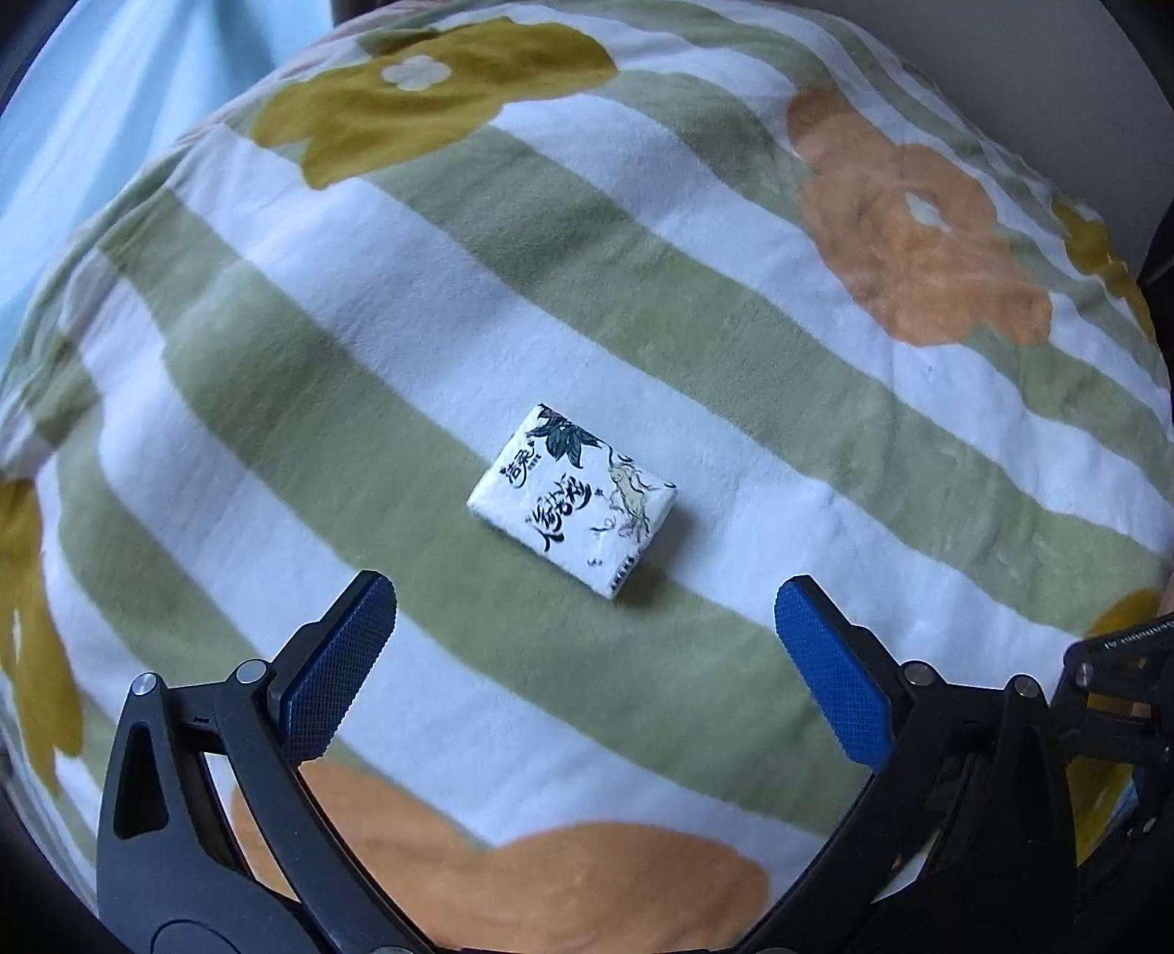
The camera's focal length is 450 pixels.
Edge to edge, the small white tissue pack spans 62 millimetres.
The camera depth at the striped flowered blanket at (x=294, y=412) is 168 millimetres.
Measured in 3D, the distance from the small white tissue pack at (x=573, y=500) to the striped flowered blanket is 128 millimetres.
